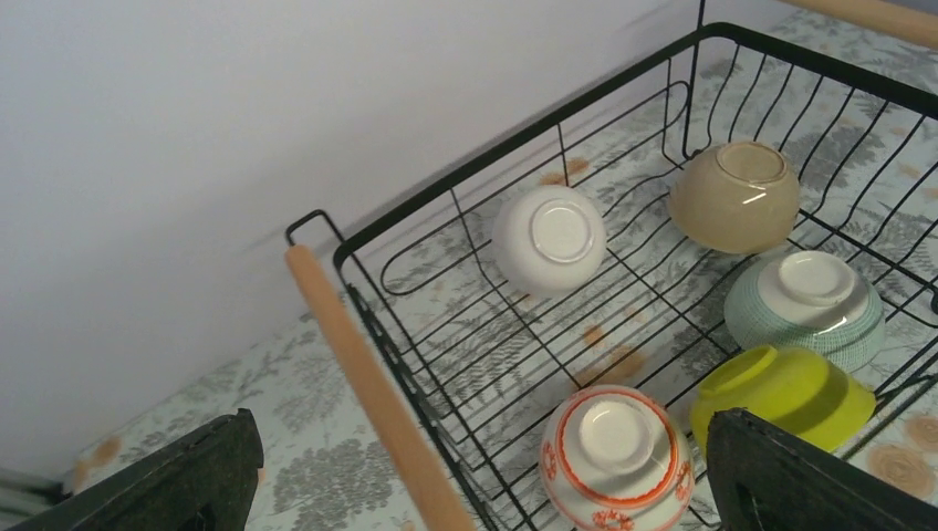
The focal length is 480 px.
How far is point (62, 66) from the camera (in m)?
0.28
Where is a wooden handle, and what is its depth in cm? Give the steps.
Location: (418, 465)
Endpoints: (360, 400), (391, 384)
Apparent size = √((391 - 360)² + (400 - 384)²) = 35 px
Physical size ≈ 1.8 cm
Distance from the camera = focal length · physical size / apparent size = 480 · 1.8 / 35 = 24.7 cm
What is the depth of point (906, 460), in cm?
35.0
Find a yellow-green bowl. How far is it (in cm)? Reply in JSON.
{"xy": [780, 382], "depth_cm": 28.8}
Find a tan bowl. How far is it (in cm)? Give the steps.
Location: (733, 194)
Endpoints: (732, 143), (732, 252)
Apparent size = 252 - 143 = 109 px
Physical size ≈ 10.2 cm
Distance from the camera = focal length · physical size / apparent size = 480 · 10.2 / 109 = 44.9 cm
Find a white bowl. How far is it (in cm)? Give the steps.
Location: (549, 231)
Endpoints: (492, 241), (605, 241)
Apparent size = 605 - 492 = 113 px
Physical size ≈ 10.7 cm
Distance from the camera = focal length · physical size / apparent size = 480 · 10.7 / 113 = 45.5 cm
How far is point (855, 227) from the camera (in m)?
0.47
